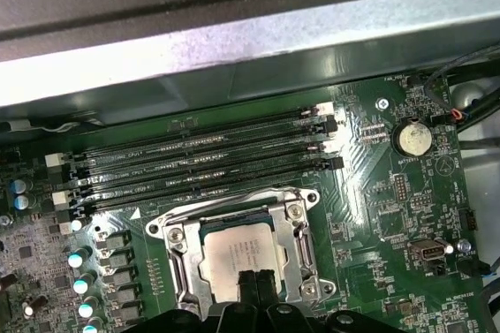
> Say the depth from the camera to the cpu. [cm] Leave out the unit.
20
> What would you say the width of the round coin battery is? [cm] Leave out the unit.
2
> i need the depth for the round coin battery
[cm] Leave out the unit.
21
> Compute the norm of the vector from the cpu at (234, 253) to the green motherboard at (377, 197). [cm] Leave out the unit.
9
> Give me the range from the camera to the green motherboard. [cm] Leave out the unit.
21
